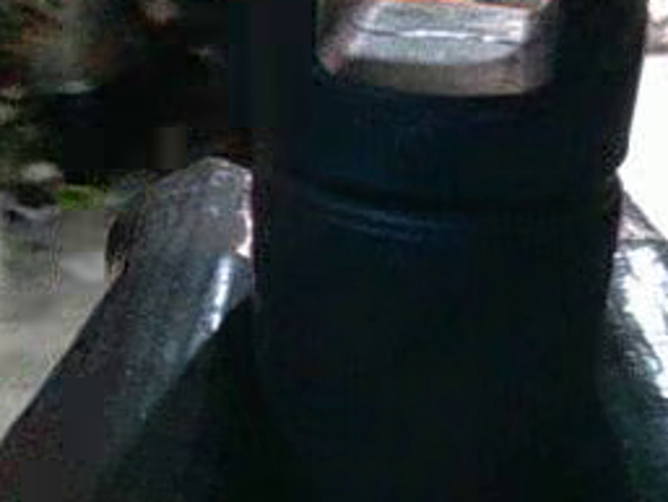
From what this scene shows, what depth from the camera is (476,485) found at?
0.212ft

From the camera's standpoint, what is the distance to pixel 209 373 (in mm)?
66

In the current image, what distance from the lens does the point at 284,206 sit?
0.203 ft

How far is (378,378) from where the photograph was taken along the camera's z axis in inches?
2.45

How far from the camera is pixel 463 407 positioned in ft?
0.206

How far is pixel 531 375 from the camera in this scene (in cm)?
6.3

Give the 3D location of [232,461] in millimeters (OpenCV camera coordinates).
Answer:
(-6, 12, 64)

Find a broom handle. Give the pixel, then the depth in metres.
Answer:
[458,198], 0.059 metres

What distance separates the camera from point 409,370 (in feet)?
0.203

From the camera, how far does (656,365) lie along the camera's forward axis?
0.211 ft

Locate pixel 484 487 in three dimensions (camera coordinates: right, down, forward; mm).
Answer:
(9, 14, 65)
